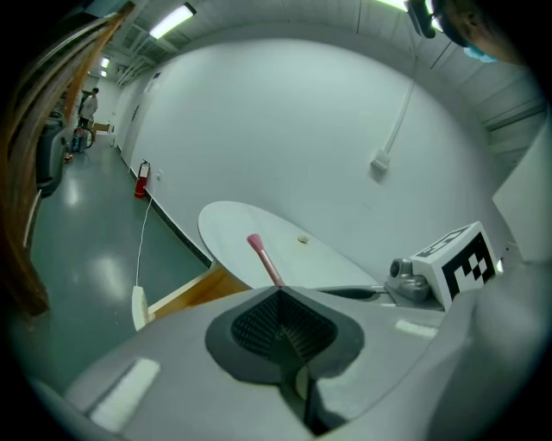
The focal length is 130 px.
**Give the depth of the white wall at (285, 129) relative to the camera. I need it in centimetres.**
68.9 centimetres, roughly.

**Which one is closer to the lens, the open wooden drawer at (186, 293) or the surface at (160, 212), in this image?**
The closer one is the open wooden drawer at (186, 293).

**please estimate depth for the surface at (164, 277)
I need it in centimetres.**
That's 77.2 centimetres.

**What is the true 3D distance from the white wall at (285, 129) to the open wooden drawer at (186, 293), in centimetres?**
roughly 89.2 centimetres

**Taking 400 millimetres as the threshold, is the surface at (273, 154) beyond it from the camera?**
Yes

